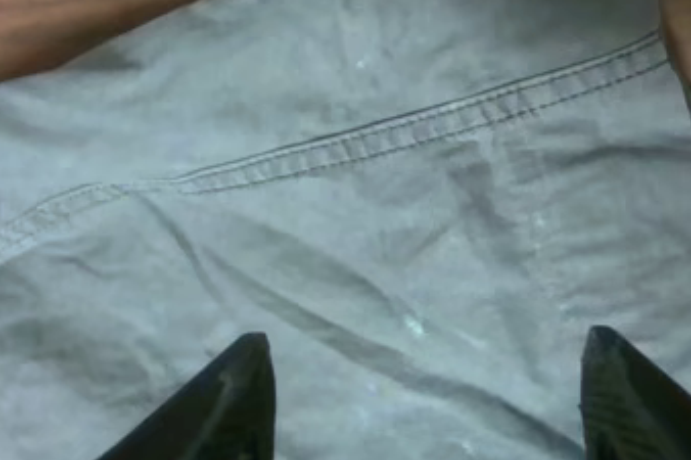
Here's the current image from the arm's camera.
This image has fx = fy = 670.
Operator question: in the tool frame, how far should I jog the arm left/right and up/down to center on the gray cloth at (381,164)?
left 1.5 cm, down 3.0 cm
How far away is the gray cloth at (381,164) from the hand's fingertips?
roughly 13.5 cm
